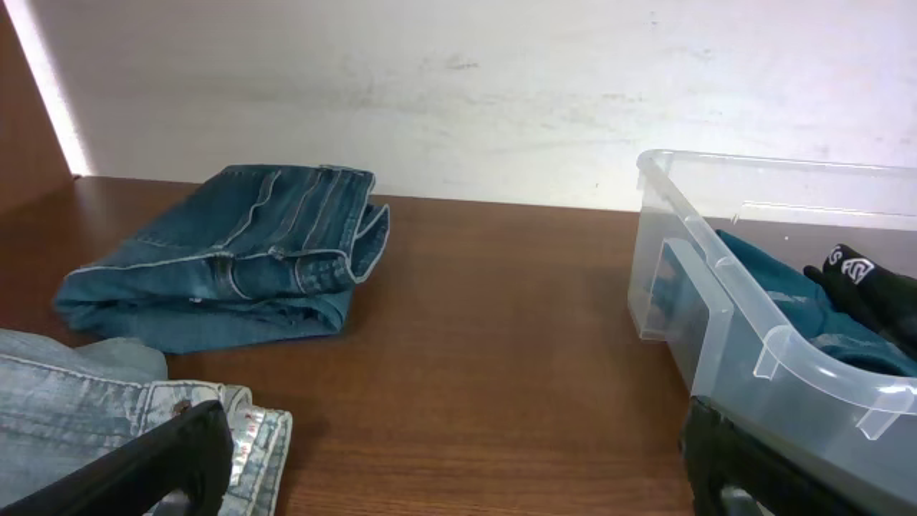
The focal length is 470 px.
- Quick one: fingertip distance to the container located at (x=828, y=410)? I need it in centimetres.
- 16.5 centimetres
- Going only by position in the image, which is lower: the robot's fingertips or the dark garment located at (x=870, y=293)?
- the robot's fingertips
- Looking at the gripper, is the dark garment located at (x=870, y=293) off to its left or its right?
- right
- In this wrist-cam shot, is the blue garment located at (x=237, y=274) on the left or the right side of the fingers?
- left
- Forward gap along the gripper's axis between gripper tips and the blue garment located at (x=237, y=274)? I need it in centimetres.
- 23.5 centimetres
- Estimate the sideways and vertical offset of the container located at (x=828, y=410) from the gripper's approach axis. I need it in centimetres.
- right 14.2 centimetres / down 5.8 centimetres
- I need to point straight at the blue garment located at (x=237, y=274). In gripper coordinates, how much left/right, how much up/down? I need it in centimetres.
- left 16.7 centimetres / down 9.1 centimetres
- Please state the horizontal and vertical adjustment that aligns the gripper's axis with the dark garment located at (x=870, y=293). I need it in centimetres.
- right 29.3 centimetres / down 9.4 centimetres
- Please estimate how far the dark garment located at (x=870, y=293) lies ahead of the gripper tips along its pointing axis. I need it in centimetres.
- 21.4 centimetres
